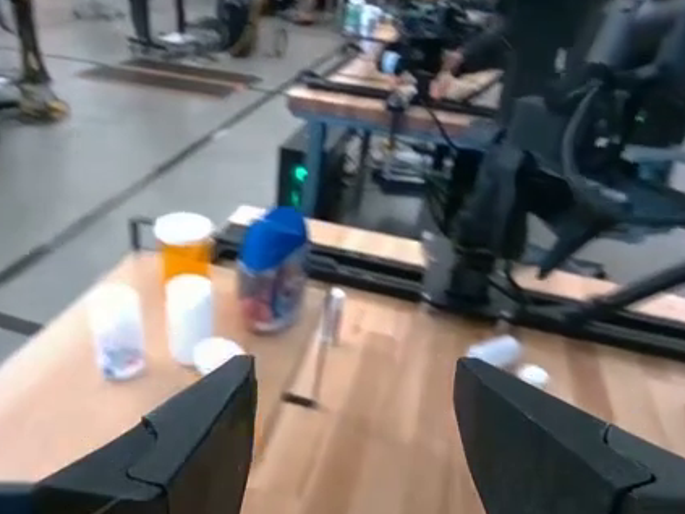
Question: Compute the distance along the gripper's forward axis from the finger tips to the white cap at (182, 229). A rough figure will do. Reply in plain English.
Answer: Along the tool axis, the white cap at (182, 229) sits beyond the tool tip by 326 mm.

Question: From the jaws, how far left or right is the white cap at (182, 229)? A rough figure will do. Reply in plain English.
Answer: Measured left/right from the fingertips, the white cap at (182, 229) sits 123 mm left.

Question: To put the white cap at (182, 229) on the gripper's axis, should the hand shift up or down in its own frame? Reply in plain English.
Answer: In the gripper's frame, the vertical direction toward the white cap at (182, 229) is down.

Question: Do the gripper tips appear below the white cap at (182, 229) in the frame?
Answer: Yes.

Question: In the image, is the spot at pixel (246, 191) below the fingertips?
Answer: No.

